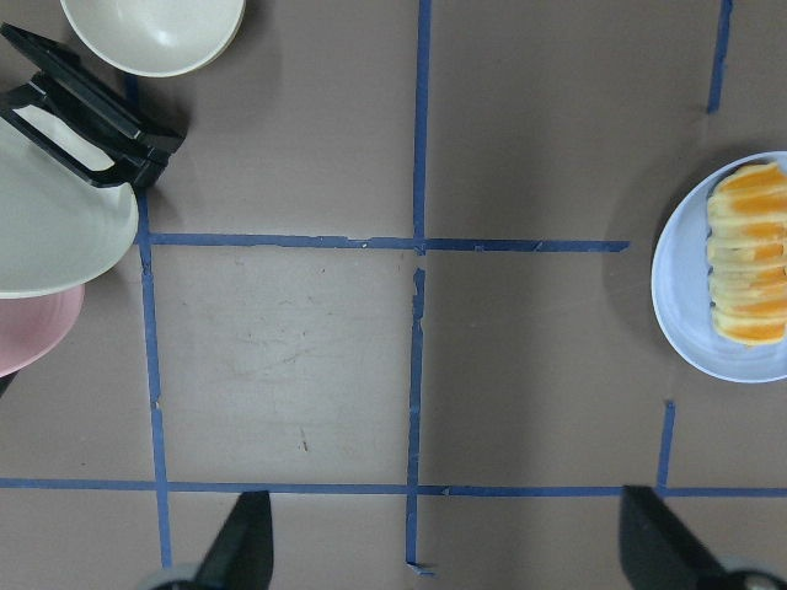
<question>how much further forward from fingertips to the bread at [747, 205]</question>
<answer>Approximately 31.0 centimeters.</answer>
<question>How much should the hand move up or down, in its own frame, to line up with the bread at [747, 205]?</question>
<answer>It's 9.6 centimeters up in the gripper's frame.</answer>
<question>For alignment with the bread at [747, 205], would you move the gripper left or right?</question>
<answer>My answer: right.</answer>
